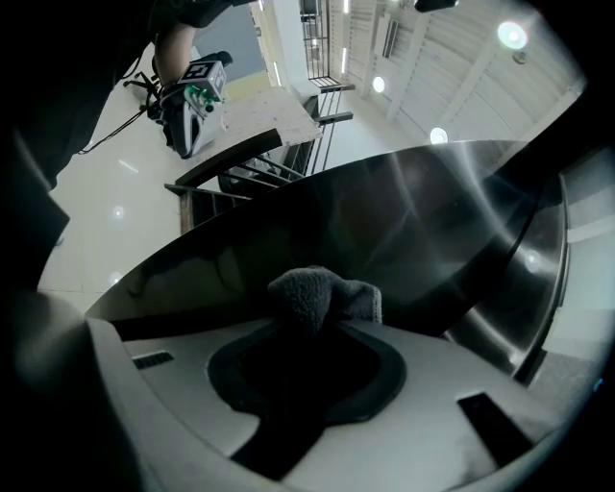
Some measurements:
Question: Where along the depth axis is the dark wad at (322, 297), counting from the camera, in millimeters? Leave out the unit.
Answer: 92

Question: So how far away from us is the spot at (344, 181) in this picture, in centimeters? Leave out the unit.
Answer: 14.3

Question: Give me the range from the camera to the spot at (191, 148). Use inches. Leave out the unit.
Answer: 7.2

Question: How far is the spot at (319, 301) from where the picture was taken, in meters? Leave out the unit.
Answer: 0.090

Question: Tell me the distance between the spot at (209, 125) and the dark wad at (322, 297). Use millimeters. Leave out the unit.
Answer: 2278

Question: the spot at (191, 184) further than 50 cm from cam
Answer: Yep

